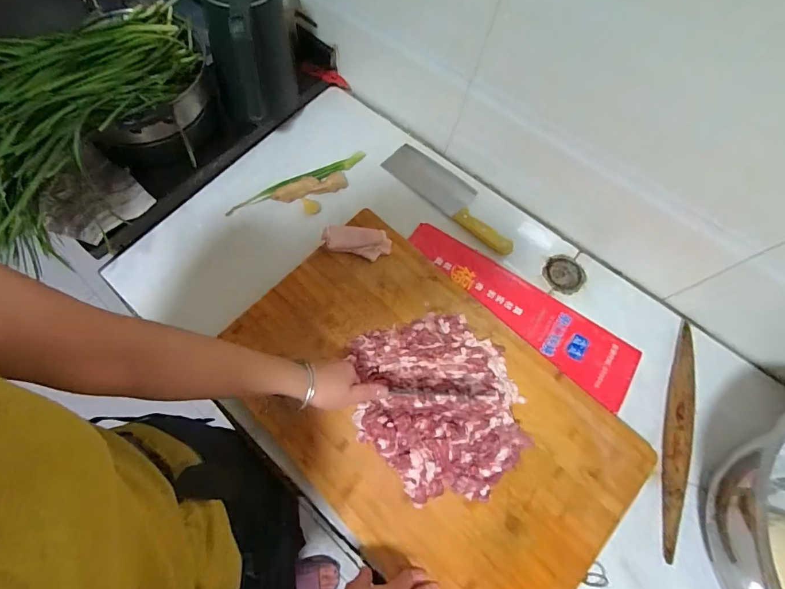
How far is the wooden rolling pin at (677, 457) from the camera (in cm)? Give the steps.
Edges: (688, 322), (665, 562)
Real size ~ 34.1 cm
Apparent size = sqrt((688 - 665)**2 + (562 - 322)**2) = 241 px
Focal length ~ 420 px
Distance = focal length * real size / apparent size = 420 * 34.1 / 241 = 59.4 cm
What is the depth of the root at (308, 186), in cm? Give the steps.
Edges: (268, 197), (347, 179)
Real size ~ 14.9 cm
Apparent size = sqrt((347 - 268)**2 + (197 - 179)**2) = 81 px
Distance = focal length * real size / apparent size = 420 * 14.9 / 81 = 77.3 cm
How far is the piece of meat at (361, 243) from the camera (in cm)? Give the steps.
Edges: (321, 235), (392, 248)
Real size ~ 12.0 cm
Apparent size = sqrt((392 - 321)**2 + (248 - 235)**2) = 72 px
Distance = focal length * real size / apparent size = 420 * 12.0 / 72 = 70.0 cm
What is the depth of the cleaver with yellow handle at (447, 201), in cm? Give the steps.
Edges: (394, 152), (513, 244)
Real size ~ 27.3 cm
Apparent size = sqrt((513 - 394)**2 + (244 - 152)**2) = 150 px
Distance = focal length * real size / apparent size = 420 * 27.3 / 150 = 76.4 cm
